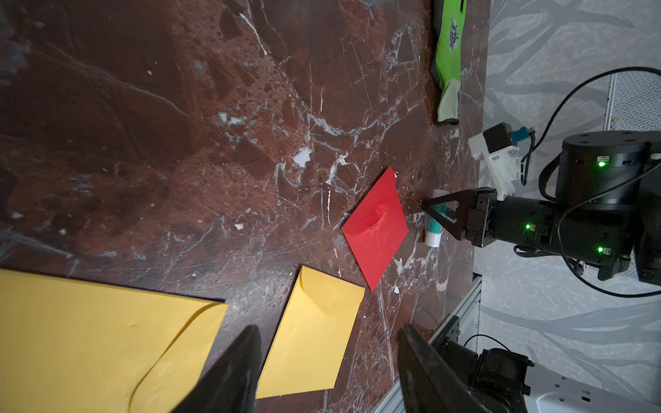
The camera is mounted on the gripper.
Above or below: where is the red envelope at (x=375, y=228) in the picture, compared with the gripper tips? Above
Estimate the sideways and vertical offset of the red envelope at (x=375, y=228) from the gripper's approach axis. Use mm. Right by 58mm, down by 66mm
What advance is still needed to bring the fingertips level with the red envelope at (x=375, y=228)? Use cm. 18.3cm
